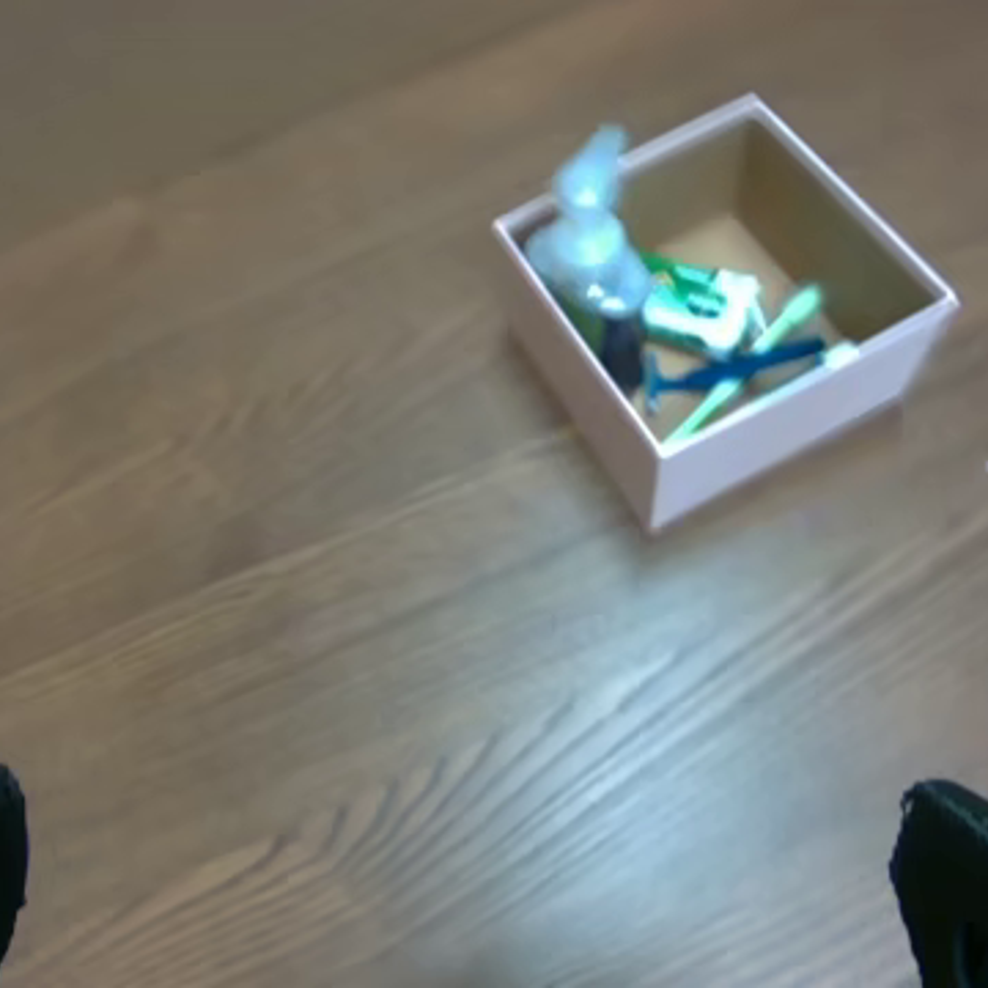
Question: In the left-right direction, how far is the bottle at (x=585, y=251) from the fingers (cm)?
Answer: 6.3 cm to the right, approximately.

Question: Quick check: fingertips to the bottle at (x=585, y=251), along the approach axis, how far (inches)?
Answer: 16.7 in along the approach axis.

